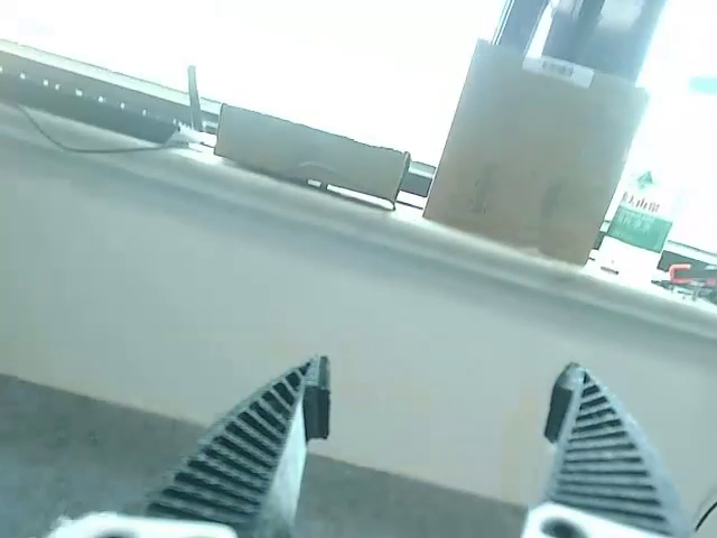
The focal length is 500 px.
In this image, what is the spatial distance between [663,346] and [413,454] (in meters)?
0.28

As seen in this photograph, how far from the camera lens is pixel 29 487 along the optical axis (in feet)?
1.23

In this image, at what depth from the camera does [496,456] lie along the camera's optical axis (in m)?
0.55

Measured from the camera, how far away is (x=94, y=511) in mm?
370

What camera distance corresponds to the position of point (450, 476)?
0.55 metres

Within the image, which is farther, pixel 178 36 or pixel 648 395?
pixel 178 36

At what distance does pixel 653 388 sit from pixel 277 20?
633mm

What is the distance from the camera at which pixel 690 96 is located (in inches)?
19.81

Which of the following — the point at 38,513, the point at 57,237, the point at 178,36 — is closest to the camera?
the point at 38,513

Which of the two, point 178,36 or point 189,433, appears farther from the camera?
point 178,36

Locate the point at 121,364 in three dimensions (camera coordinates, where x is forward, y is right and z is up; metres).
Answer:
(0.529, -0.260, -0.099)

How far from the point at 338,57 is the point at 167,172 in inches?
12.42

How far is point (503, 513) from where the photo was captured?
50.1 cm

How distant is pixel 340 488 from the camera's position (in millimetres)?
471

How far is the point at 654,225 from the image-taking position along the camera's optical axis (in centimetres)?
52.9

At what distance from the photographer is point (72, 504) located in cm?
37.1

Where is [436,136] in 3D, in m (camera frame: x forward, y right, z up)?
(0.715, 0.092, 0.189)

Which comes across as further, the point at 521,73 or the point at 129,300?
the point at 129,300

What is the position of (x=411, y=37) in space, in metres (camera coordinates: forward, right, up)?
(0.677, 0.054, 0.310)

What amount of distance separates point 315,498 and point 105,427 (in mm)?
202

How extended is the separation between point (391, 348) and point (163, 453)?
0.762 feet

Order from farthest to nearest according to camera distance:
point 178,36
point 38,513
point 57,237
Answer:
point 178,36
point 57,237
point 38,513

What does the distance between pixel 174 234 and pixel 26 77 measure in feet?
0.64
